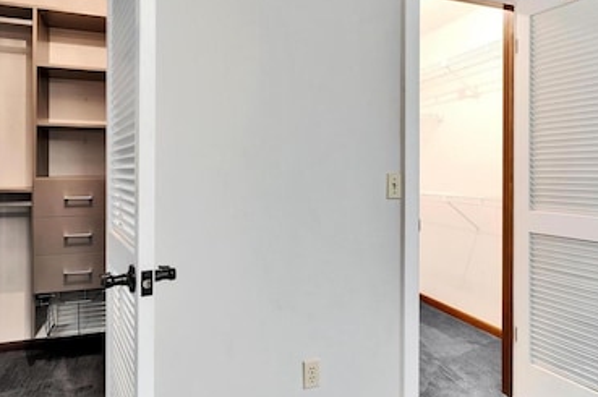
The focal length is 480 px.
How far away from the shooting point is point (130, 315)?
4.21 feet

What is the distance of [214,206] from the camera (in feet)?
6.18

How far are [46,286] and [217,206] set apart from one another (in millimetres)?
1859

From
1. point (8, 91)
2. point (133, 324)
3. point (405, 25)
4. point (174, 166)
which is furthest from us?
point (8, 91)

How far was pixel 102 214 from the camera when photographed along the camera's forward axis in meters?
3.24

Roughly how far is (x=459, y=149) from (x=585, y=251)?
1.93 metres

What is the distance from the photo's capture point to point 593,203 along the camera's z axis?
2.09 m

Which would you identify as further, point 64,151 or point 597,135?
point 64,151

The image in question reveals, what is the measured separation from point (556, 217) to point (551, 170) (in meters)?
0.22

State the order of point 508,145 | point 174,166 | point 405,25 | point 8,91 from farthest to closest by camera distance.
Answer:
point 8,91 → point 508,145 → point 405,25 → point 174,166

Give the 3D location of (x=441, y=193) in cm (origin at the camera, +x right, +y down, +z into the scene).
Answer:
(126, -5, 423)

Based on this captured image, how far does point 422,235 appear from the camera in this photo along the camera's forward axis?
4.54 meters

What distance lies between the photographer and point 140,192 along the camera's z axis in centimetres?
115

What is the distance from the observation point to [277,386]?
2016 mm

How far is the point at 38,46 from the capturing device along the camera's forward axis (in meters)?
3.11

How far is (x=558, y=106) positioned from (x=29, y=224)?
3.28 meters

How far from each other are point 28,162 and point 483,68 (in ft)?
11.0

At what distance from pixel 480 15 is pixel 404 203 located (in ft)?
7.16

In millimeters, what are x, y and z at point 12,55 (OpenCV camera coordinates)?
(-1919, -960, 3230)

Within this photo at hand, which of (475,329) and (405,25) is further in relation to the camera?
(475,329)

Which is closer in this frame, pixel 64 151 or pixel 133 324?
pixel 133 324

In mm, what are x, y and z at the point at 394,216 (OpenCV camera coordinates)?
(435, 78, 2181)

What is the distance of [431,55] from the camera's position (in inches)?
168
